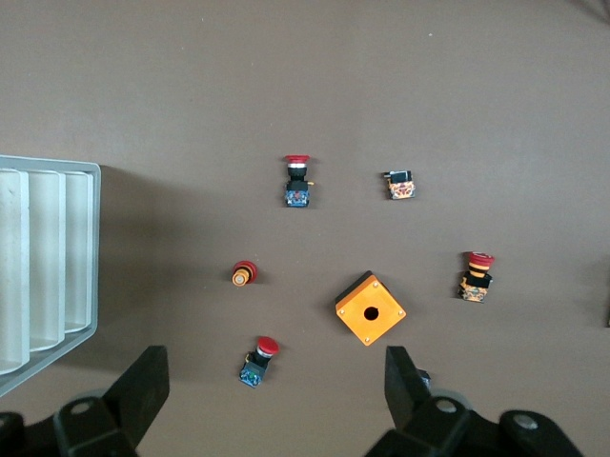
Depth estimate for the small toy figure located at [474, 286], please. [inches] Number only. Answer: 22
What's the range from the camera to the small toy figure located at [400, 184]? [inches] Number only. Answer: 22
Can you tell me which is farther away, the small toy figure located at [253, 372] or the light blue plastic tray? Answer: small toy figure
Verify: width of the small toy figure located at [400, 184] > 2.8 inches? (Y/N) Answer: N
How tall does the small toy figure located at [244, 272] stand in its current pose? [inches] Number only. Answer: 2
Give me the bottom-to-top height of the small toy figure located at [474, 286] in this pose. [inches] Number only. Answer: 1
